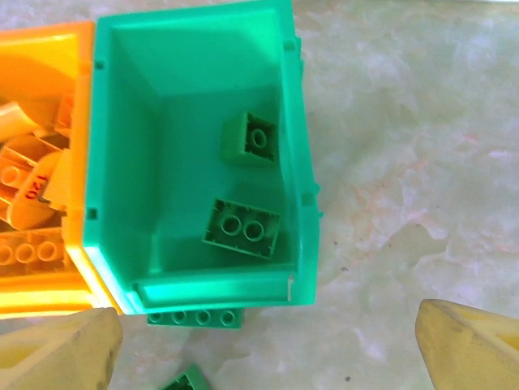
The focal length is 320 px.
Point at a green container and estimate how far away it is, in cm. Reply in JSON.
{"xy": [220, 288], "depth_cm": 18.7}
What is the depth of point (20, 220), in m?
0.214
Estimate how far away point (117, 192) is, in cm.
18.2
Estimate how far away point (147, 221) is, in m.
0.223
